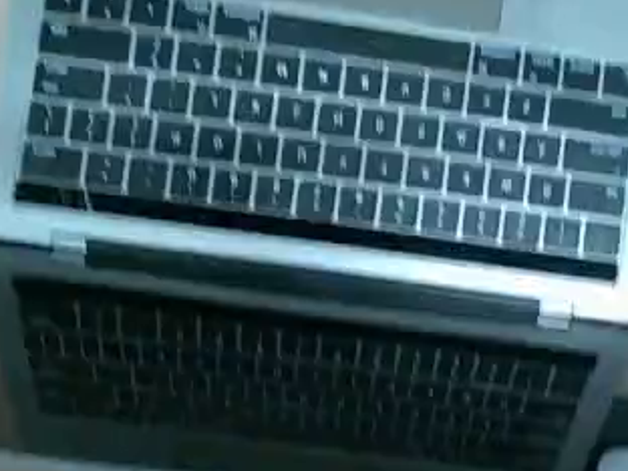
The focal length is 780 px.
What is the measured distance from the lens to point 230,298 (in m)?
0.313

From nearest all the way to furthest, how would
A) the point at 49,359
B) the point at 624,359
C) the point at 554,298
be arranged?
the point at 49,359
the point at 624,359
the point at 554,298

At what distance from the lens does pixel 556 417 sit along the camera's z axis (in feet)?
0.704

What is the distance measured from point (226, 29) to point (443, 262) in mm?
143

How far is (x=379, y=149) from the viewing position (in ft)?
1.177

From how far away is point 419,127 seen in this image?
0.359 m

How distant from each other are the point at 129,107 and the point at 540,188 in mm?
188

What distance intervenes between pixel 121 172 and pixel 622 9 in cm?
24.1

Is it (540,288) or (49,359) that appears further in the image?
(540,288)

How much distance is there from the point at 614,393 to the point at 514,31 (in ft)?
0.610

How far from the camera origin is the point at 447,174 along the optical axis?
35.6 centimetres

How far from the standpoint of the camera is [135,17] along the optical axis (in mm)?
372

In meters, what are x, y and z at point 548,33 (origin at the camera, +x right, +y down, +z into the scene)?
(0.108, -0.092, 0.362)

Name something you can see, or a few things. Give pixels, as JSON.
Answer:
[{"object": "screen", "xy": [306, 383]}]

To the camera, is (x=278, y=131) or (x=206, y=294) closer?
(x=206, y=294)

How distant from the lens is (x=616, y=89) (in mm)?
357

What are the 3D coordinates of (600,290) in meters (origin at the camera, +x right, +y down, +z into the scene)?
(0.131, 0.025, 0.346)

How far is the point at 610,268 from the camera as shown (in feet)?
1.138
